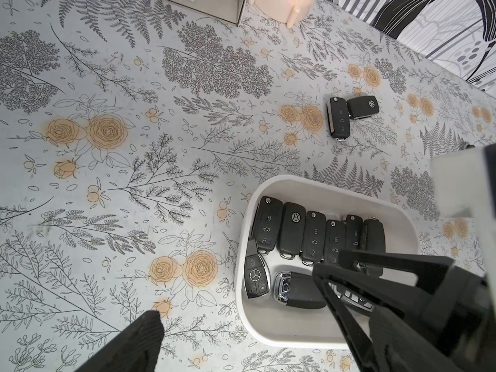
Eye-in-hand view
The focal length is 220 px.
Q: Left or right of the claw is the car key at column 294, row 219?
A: From what I can see, right.
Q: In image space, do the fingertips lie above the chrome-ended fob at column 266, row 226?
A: No.
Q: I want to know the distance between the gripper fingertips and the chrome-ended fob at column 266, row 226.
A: 181 millimeters away.
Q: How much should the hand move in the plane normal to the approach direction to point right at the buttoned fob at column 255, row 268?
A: It's 8 millimeters left and 104 millimeters down in the gripper's frame.
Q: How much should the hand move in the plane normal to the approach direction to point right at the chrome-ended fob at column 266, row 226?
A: It's 5 millimeters right and 70 millimeters down.
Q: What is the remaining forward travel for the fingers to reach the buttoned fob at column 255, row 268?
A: The buttoned fob at column 255, row 268: 134 millimeters.
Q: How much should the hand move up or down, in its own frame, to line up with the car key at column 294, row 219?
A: The up/down move of the end effector in its own frame that lines it up with the car key at column 294, row 219 is 71 millimeters down.
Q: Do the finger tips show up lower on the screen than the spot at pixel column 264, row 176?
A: Yes.
